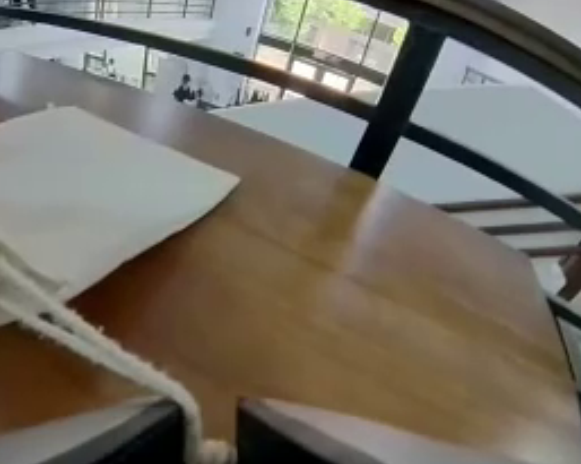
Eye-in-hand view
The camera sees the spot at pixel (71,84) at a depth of 0.432 m.
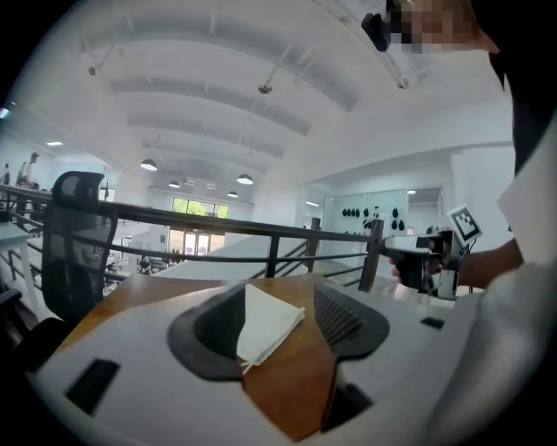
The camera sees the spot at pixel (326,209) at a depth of 4.785 m.
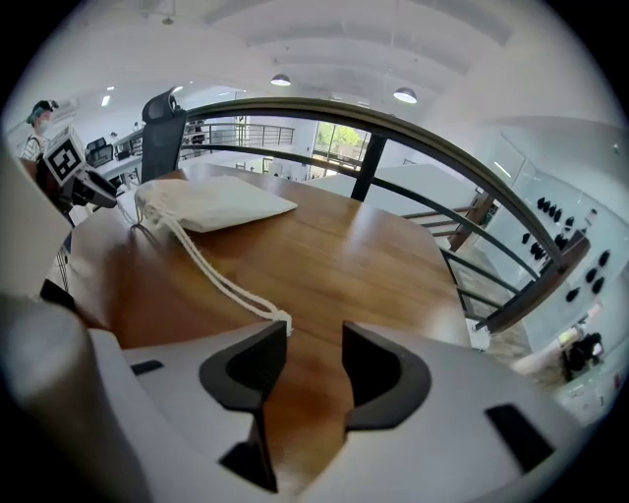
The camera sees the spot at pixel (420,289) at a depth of 0.214 m.
